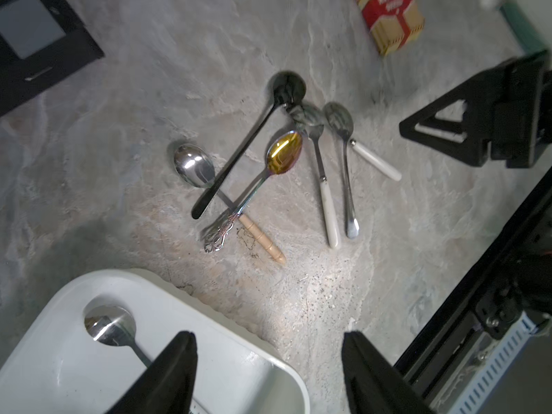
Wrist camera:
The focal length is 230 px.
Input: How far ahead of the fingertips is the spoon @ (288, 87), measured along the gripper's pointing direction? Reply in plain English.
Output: Measured along the approach axis, the fingertips are short of the spoon @ (288, 87) by 0.269 meters.
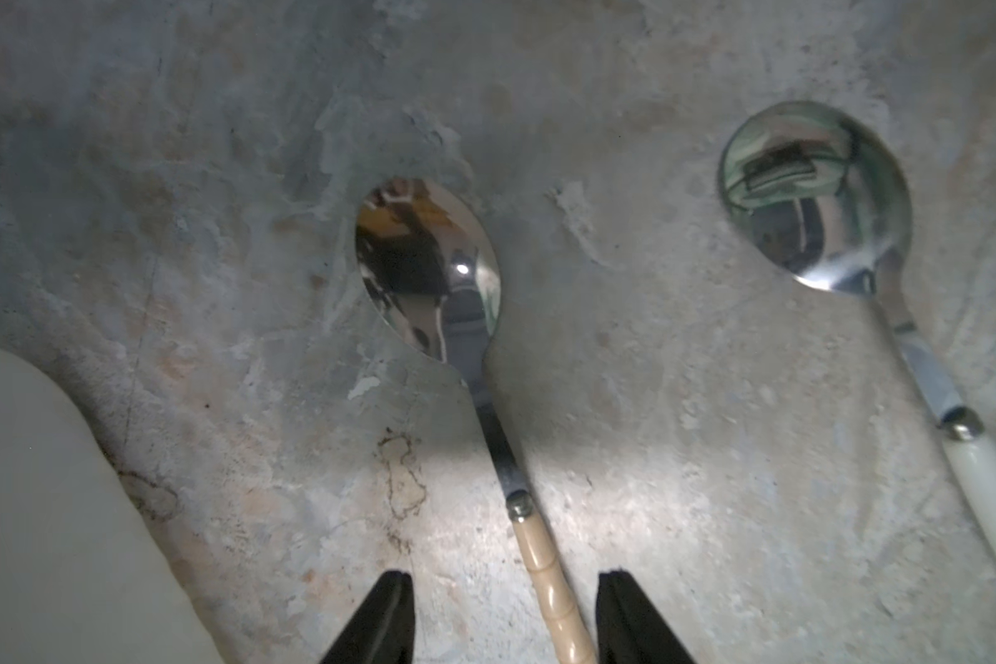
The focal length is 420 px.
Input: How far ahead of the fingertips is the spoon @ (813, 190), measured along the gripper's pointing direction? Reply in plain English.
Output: Measured along the approach axis, the fingertips are short of the spoon @ (813, 190) by 0.063 meters.
